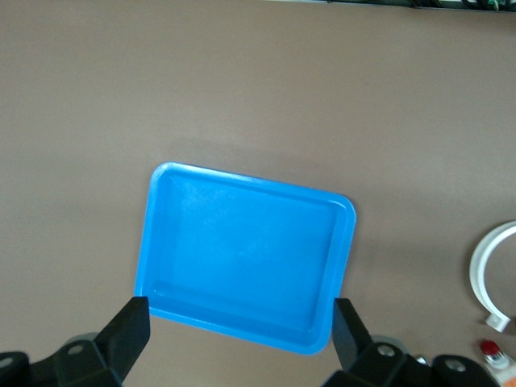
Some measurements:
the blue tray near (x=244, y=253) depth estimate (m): 0.529
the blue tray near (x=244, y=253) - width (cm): 33.2
